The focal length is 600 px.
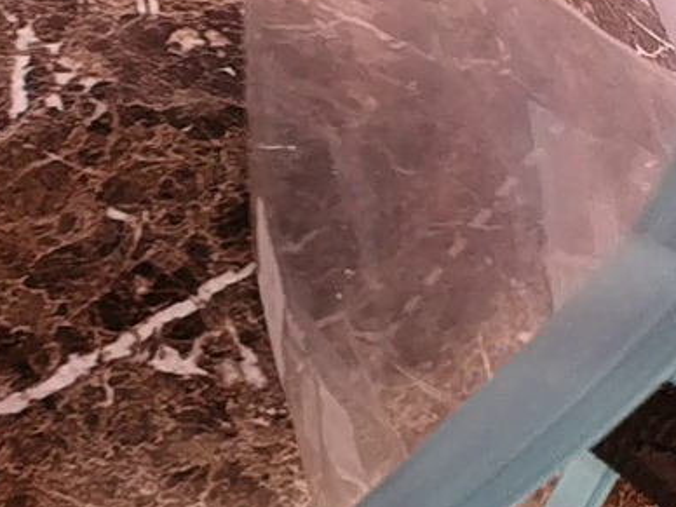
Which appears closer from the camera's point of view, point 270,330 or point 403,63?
point 270,330

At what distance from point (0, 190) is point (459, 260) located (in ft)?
0.636

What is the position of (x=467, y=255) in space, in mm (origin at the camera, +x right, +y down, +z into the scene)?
(60, 1, 274)

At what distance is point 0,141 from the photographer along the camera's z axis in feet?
0.592

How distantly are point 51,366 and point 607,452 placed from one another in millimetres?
162

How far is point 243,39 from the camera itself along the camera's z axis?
0.818 ft

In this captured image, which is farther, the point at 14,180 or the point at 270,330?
the point at 270,330

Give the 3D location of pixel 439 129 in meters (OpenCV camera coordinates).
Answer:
(0.049, -0.060, 0.282)

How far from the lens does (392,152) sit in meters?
0.267

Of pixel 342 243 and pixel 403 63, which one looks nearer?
pixel 342 243

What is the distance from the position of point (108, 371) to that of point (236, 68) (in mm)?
135

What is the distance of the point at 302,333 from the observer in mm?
228

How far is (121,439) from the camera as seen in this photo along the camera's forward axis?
0.182m

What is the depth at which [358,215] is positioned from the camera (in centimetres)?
25.0

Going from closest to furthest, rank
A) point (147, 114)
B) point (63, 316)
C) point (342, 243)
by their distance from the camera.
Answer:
point (63, 316) → point (147, 114) → point (342, 243)

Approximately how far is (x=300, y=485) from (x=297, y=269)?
0.084 metres

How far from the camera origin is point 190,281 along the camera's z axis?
0.689 ft

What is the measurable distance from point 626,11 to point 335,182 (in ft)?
1.549

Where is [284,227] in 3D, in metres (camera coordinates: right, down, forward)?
(-0.021, -0.010, 0.235)

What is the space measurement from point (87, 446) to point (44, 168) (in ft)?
0.313

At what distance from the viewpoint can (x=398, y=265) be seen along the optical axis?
0.254 meters

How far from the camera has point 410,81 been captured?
0.282 meters

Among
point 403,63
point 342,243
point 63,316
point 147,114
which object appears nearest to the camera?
point 63,316
